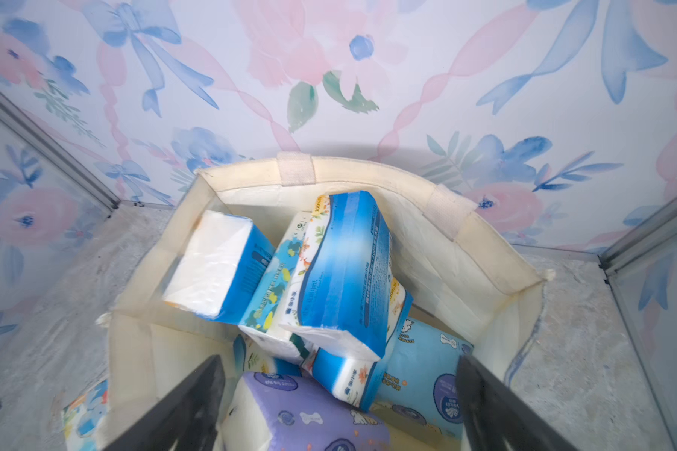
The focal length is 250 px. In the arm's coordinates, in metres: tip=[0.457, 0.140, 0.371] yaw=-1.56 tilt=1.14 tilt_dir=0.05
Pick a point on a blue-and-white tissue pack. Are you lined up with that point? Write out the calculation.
Blue-and-white tissue pack: pixel (229, 251)
Where the gripper would land if lowered straight down: (363, 415)
Offset right in the picture ≈ -0.122 m
Offset up in the picture ≈ 0.115 m
Picture right, in the arm's axes = (cos(yaw), sin(yaw)) = (cos(-1.56), sin(-1.56)) = (0.011, -1.000)
Picture up, in the arm's axes = (-sin(yaw), cos(yaw)) = (1.000, 0.011)
Move = offset right * picture right + offset up * picture up = -0.122 * (0.011, -1.000) + 0.115 * (1.000, 0.011) = (0.114, 0.123) m
New position = tip + move = (0.457, 0.140) + (0.114, 0.123) = (0.571, 0.263) m
Distance to move = sqrt(0.114^2 + 0.123^2) = 0.168 m
Lined up (within 0.02 m)? 0.168 >= 0.02, so no
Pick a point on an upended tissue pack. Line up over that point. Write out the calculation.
Upended tissue pack: pixel (337, 309)
Where the gripper would land if lowered straight down: (363, 415)
Offset right in the picture ≈ -0.014 m
Offset up in the picture ≈ 0.055 m
Picture right, in the arm's axes = (cos(yaw), sin(yaw)) = (cos(-1.56), sin(-1.56)) = (0.011, -1.000)
Picture up, in the arm's axes = (-sin(yaw), cos(yaw)) = (1.000, 0.011)
Move = offset right * picture right + offset up * picture up = -0.014 * (0.011, -1.000) + 0.055 * (1.000, 0.011) = (0.055, 0.015) m
New position = tip + move = (0.457, 0.140) + (0.055, 0.015) = (0.512, 0.155) m
Distance to move = sqrt(0.055^2 + 0.015^2) = 0.057 m
Lined up before the move (within 0.02 m)? 0.057 >= 0.02, so no
